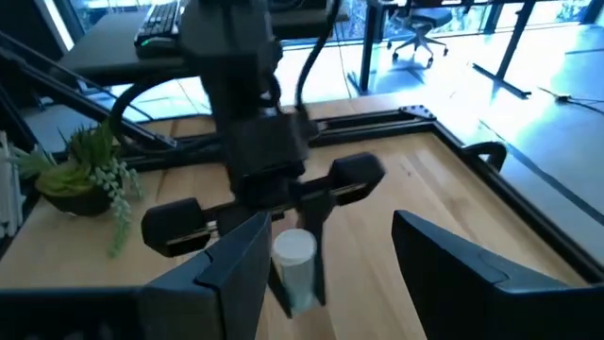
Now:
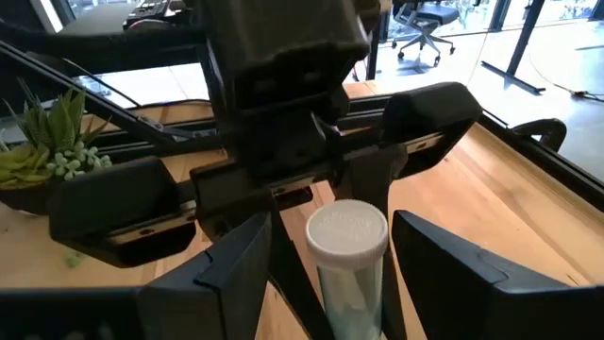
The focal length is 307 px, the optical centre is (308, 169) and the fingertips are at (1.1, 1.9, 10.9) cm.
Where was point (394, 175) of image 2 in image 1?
[334, 207]
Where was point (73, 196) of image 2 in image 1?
[152, 221]
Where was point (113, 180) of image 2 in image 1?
[173, 212]
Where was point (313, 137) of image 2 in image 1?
[281, 192]
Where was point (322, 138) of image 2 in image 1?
[286, 192]
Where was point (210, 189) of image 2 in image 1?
[225, 215]
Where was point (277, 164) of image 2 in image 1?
[263, 203]
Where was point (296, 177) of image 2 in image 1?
[274, 207]
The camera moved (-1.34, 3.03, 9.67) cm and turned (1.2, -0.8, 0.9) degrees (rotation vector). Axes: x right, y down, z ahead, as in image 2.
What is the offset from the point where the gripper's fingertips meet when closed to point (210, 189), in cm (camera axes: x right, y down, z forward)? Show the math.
Match in image 1: (225, 215)
Lens distortion: small
With the camera's turn undone = (225, 215) rotated by (-1.2, 0.8, -0.9) degrees = (230, 223)
Shift in y = 223 − 189 = 34 px
Pixels from centre = 223 − 169 = 54 px
Depth = (focal length × move down − pixels from centre × move ahead) ÷ shift = (307 × 3.03 − 54 × 9.67) ÷ 34 = (930.21 − 522.18) ÷ 34 = 408.03 ÷ 34 = 12.0 cm
Right of the camera = (x − centre x) × depth ÷ focal length = (210 − 308) × 12.0 ÷ 307 = -3.8 cm
Down from the camera = (y − centre y) × depth ÷ focal length = (189 − 169) × 12.0 ÷ 307 = 0.8 cm
From the fingertips = (right, down, depth) − fingertips = (-3.8, 0.8, 12.0) − (1.1, 1.9, 10.9) = (-4.9, -1.1, 1.1) cm
Between the fingers? maybe
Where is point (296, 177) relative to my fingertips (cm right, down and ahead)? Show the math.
Match in image 1: (274, 207)
Lens distortion: small
With the camera's turn undone = (274, 207) rotated by (-1.2, 0.8, -0.9) degrees = (279, 214)
Shift in y = 214 − 177 = 37 px
Pixels from centre = 214 − 169 = 45 px
Depth = (focal length × move down − pixels from centre × move ahead) ÷ shift = (307 × 3.03 − 45 × 9.67) ÷ 37 = (930.21 − 435.15) ÷ 37 = 495.06 ÷ 37 = 13.4 cm
Right of the camera = (x − centre x) × depth ÷ focal length = (296 − 308) × 13.4 ÷ 307 = -0.5 cm
Down from the camera = (y − centre y) × depth ÷ focal length = (177 − 169) × 13.4 ÷ 307 = 0.3 cm
From the fingertips = (right, down, depth) − fingertips = (-0.5, 0.3, 13.4) − (1.1, 1.9, 10.9) = (-1.6, -1.6, 2.5) cm
Between the fingers? no
